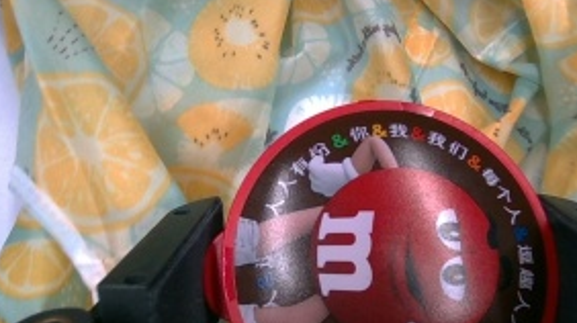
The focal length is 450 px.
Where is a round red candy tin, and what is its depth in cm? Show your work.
Pixel: (383, 270)
Opposite edges: (222, 268), (555, 268)
Apparent size = 555 - 222 = 333 px
Actual size ~ 6.4 cm
Depth = focal length * actual size / apparent size = 450 * 6.4 / 333 = 8.6 cm
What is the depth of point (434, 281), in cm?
8.5
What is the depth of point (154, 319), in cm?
6.5
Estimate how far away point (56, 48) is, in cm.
13.8
